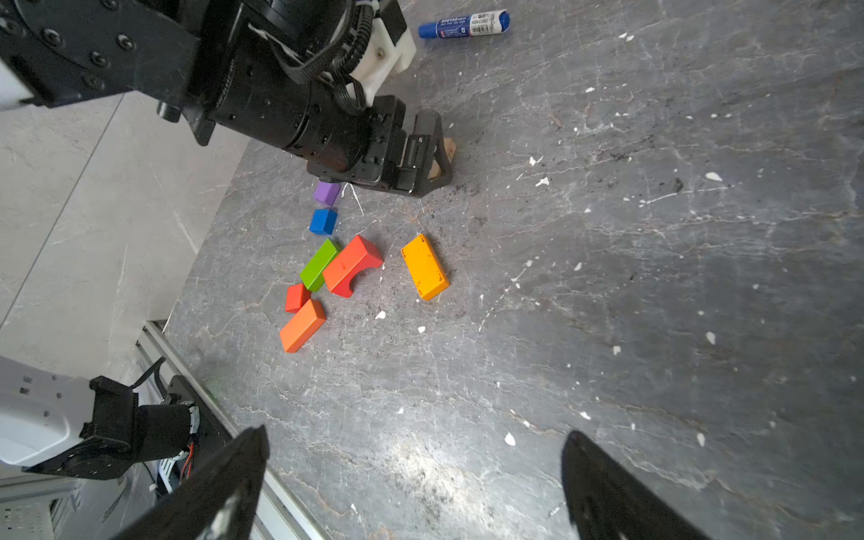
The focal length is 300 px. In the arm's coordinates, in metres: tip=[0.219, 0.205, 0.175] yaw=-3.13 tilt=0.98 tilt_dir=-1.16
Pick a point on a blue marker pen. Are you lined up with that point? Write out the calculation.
Blue marker pen: pixel (463, 25)
Where the gripper would land if lowered straight down: (521, 420)
Gap right in the picture ≈ -0.003 m
Gap up in the picture ≈ 0.403 m
Picture right, in the arm's axes = (cos(yaw), sin(yaw)) = (cos(-3.13), sin(-3.13)) = (-1.000, -0.012)
Picture up, in the arm's axes = (-sin(yaw), cos(yaw)) = (0.012, -1.000)
Move = gap right × picture right + gap up × picture up = -0.003 × (-1.000, -0.012) + 0.403 × (0.012, -1.000) = (0.008, -0.403) m
Target = tip + move = (0.219, 0.205) + (0.008, -0.403) = (0.227, -0.198) m
Length of the move = √(0.008² + (-0.403)²) = 0.403 m
Lined up (within 0.02 m)? 0.403 ≥ 0.02, so no
